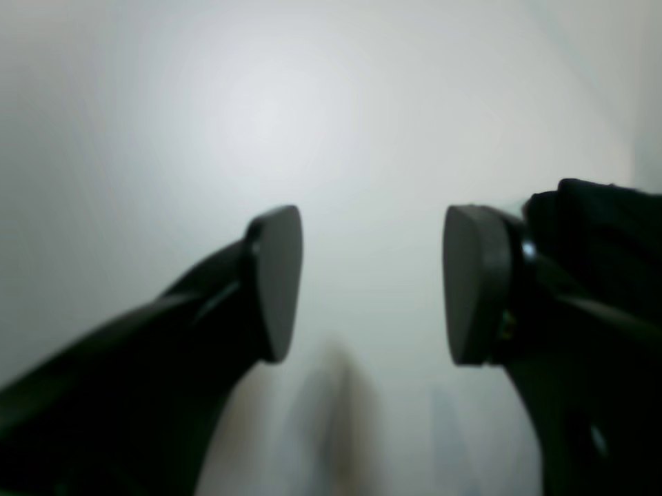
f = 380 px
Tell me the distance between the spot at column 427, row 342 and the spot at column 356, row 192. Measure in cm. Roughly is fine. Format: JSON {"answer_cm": 9}
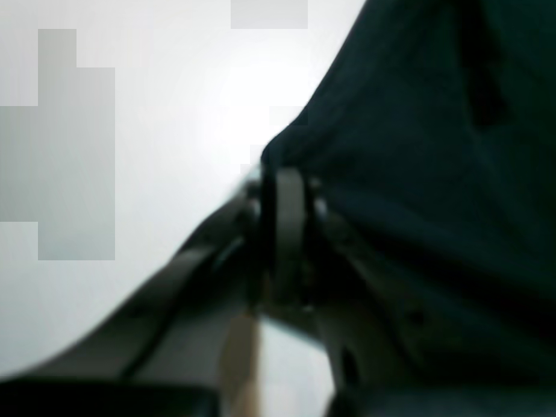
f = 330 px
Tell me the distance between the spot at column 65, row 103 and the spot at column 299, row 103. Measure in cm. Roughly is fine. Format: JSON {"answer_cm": 11}
